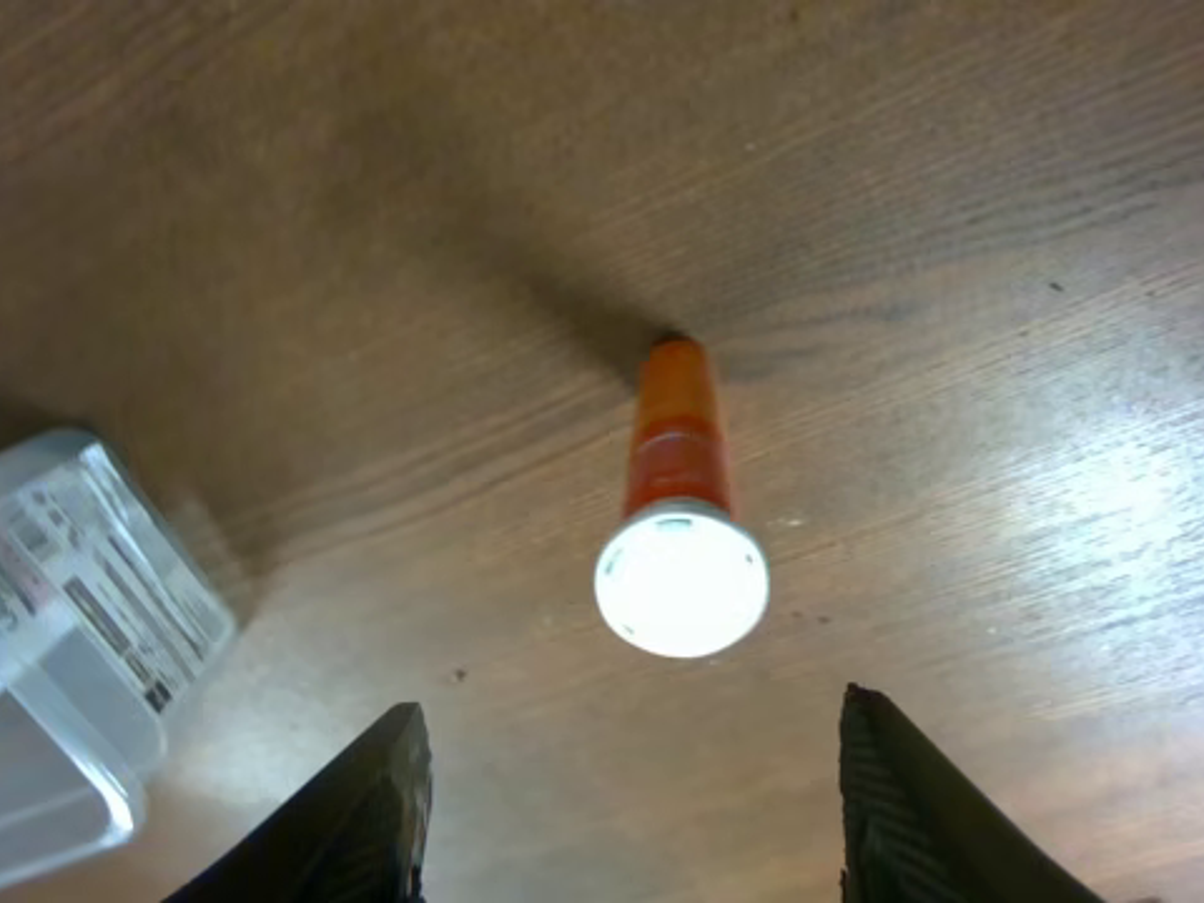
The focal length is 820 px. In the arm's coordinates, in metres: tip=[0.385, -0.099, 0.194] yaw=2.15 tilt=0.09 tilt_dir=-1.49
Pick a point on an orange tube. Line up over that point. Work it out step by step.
Orange tube: at (678, 442)
Going straight down, the gripper lands at: (650, 328)
Error right in the image ≈ 0.009 m
Error up in the image ≈ -0.005 m
Image right, in the arm's axes = (cos(yaw), sin(yaw)) = (cos(2.15), sin(2.15)) = (-0.547, 0.837)
Image up, in the arm's axes = (-sin(yaw), cos(yaw)) = (-0.837, -0.547)
Move = error right * image right + error up * image up = 0.009 * (-0.547, 0.837) + (-0.005) * (-0.837, -0.547) = (-0.001, 0.010) m
Target = tip + move = (0.385, -0.099) + (-0.001, 0.010) = (0.384, -0.089) m
Length of the move = sqrt((-0.001)^2 + 0.010^2) = 0.010 m
Lined up already (within 0.02 m)? 0.010 < 0.02, so yes
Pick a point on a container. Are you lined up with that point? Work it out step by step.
Container: at (21, 628)
Going straight down, the gripper lands at: (650, 328)
Error right in the image ≈ -0.195 m
Error up in the image ≈ -0.082 m
Image right, in the arm's axes = (cos(yaw), sin(yaw)) = (cos(2.15), sin(2.15)) = (-0.547, 0.837)
Image up, in the arm's axes = (-sin(yaw), cos(yaw)) = (-0.837, -0.547)
Move = error right * image right + error up * image up = -0.195 * (-0.547, 0.837) + (-0.082) * (-0.837, -0.547) = (0.175, -0.118) m
Target = tip + move = (0.385, -0.099) + (0.175, -0.118) = (0.560, -0.217) m
Length of the move = sqrt(0.175^2 + (-0.118)^2) = 0.211 m
Lined up (within 0.02 m)? 0.211 >= 0.02, so no
